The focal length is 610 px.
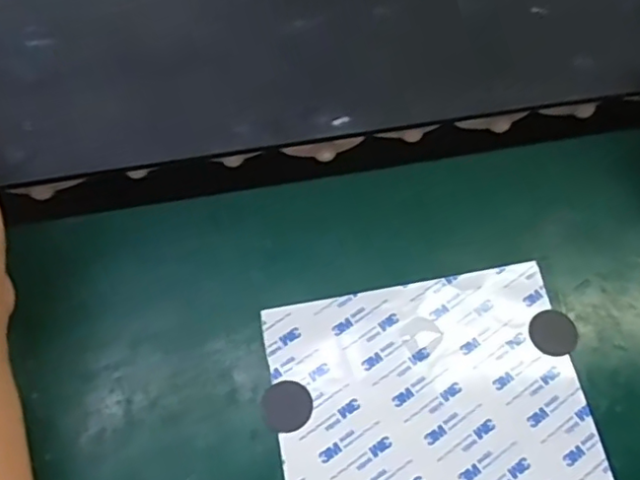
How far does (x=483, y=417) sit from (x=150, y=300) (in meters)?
0.210

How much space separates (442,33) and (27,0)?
0.948 feet

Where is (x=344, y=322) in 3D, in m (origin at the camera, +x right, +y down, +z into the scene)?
(0.015, 0.050, 0.361)

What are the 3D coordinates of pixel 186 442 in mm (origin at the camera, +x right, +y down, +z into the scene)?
(-74, 113, 338)

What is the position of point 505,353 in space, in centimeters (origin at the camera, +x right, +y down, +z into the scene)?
(11.0, 6.7, 34.8)

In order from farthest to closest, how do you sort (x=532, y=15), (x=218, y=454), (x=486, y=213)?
(x=532, y=15), (x=486, y=213), (x=218, y=454)

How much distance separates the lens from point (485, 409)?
333 mm

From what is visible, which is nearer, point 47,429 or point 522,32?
point 47,429

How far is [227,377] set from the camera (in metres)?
0.352

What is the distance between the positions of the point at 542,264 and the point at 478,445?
0.122 m

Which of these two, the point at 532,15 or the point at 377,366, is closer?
the point at 377,366

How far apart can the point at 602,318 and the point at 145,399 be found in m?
0.274

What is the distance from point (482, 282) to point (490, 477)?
116 millimetres

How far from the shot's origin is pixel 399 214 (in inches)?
15.86

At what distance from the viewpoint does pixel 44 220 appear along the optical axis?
398mm

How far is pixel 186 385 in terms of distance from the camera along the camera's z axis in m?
0.354

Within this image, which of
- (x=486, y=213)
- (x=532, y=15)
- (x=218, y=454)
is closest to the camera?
(x=218, y=454)

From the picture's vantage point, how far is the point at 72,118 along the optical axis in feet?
1.327

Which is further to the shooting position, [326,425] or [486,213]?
[486,213]

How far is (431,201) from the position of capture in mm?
404

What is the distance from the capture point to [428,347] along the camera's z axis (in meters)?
0.352

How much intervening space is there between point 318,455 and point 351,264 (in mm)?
121

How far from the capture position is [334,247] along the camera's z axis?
0.393 meters
